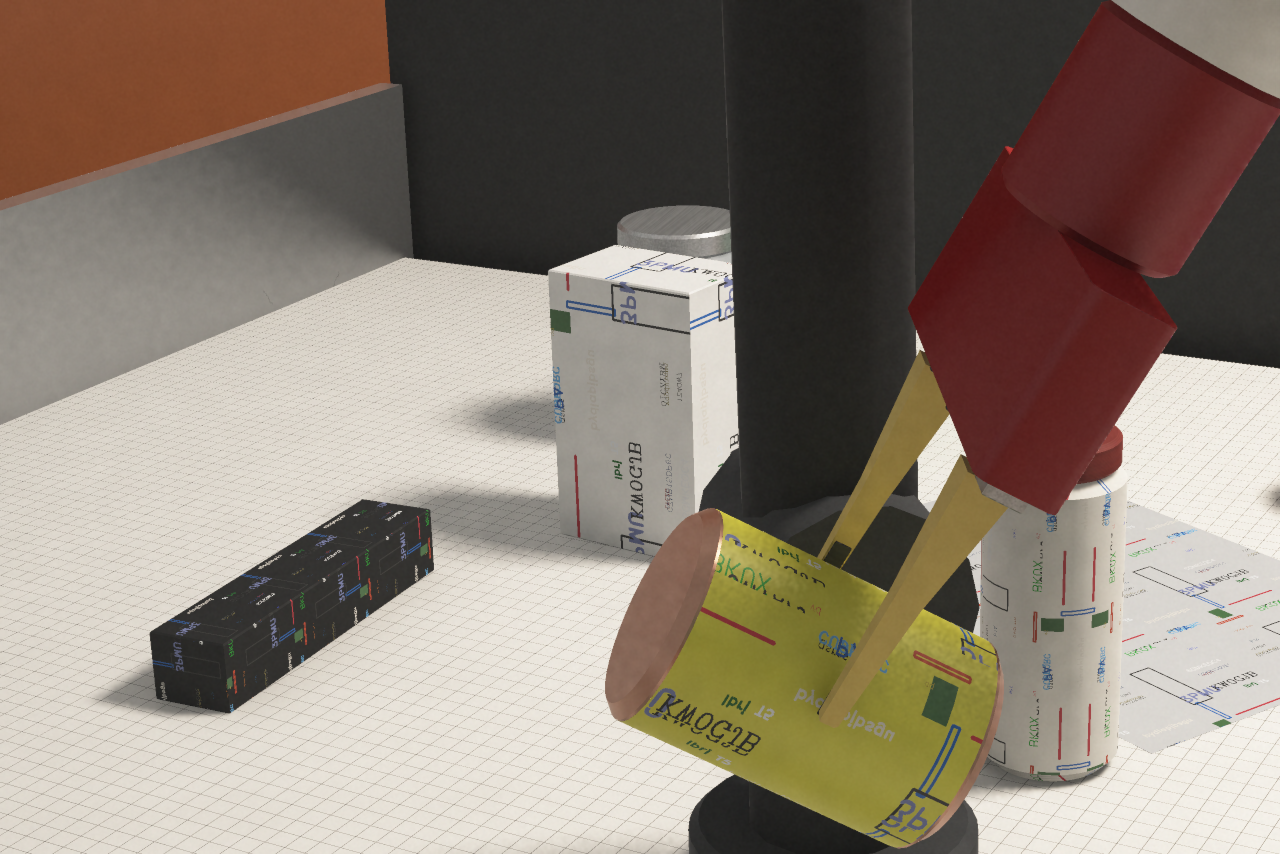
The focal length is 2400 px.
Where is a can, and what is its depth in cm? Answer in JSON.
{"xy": [768, 665], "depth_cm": 73.4}
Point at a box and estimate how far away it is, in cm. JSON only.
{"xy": [290, 605], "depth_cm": 115.9}
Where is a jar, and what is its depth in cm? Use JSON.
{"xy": [1059, 624], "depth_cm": 100.3}
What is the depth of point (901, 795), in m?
0.750
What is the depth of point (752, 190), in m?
0.835
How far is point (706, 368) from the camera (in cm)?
124.9
